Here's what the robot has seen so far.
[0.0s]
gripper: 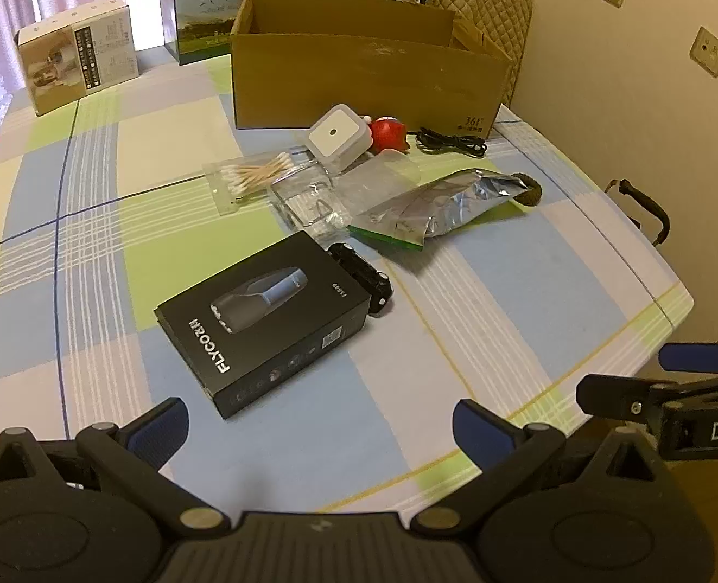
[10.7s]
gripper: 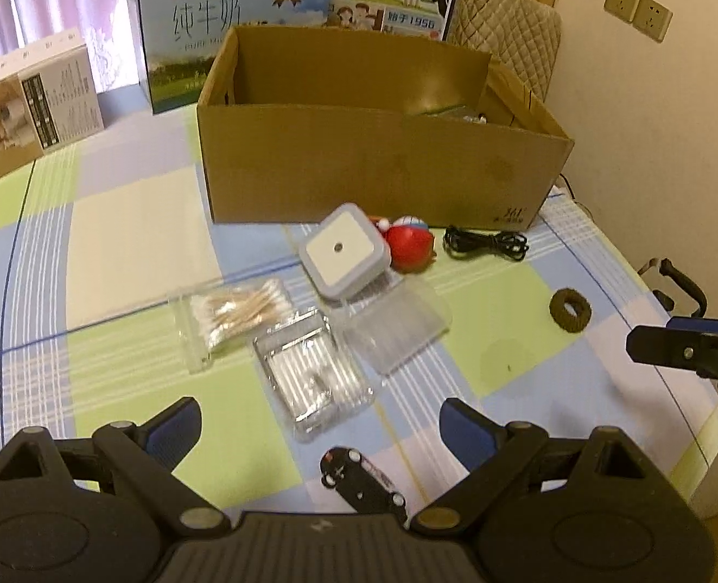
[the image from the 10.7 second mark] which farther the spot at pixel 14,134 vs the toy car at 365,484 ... The spot at pixel 14,134.
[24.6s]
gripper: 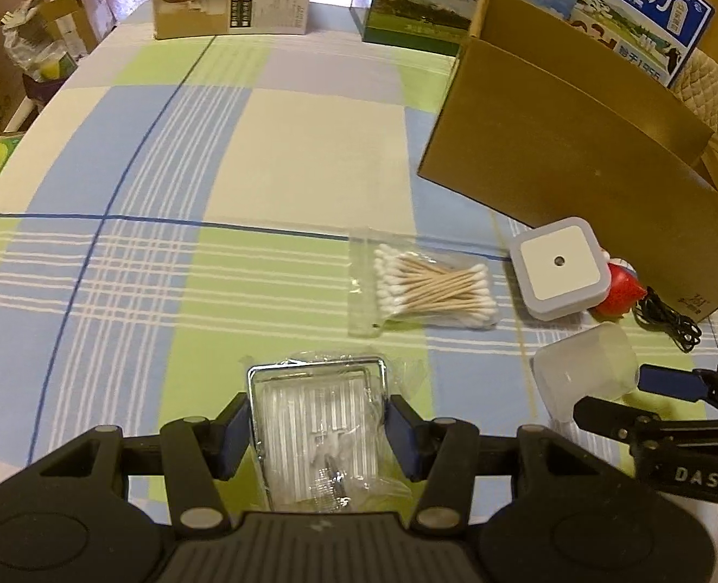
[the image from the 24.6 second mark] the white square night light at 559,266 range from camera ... 251 mm.
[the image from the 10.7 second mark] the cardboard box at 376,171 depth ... 339 mm.
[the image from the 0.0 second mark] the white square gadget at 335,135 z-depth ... 411 mm.
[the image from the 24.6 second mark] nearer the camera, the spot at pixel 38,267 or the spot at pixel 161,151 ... The spot at pixel 38,267.
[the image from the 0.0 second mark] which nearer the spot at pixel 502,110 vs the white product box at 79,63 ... The white product box at 79,63.
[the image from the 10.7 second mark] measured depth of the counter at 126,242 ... 337 mm.
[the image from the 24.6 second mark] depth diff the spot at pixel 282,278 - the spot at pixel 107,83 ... -71 mm.
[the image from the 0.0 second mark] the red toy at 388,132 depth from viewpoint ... 430 mm.
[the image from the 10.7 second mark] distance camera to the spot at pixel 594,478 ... 65 mm.
